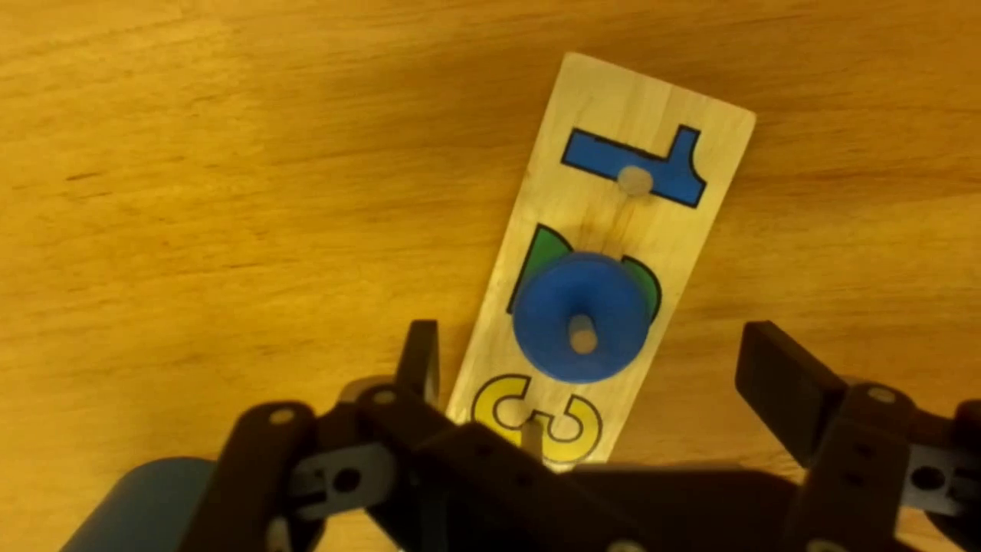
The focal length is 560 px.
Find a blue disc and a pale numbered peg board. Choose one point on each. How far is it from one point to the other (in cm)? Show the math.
Blue disc: pixel (584, 284), depth ≈ 16.3 cm
Pale numbered peg board: pixel (625, 121), depth ≈ 15.9 cm
Difference across the image ≈ 4.7 cm
Depth difference = 16.3 − 15.9 = 0.4 cm
Straight-line distance = √(difference across the image² + depth difference²) = √(4.7² + 0.4²) = 4.7 cm
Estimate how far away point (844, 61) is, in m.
0.156
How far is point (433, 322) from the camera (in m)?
0.153
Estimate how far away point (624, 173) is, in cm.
16.3
